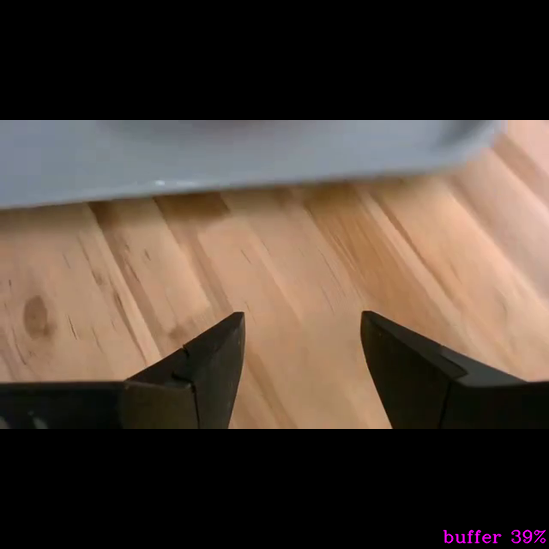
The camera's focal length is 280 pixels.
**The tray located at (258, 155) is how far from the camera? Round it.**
Around 0.20 m

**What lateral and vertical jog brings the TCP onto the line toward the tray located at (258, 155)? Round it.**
0.03 m to the left, 0.07 m up

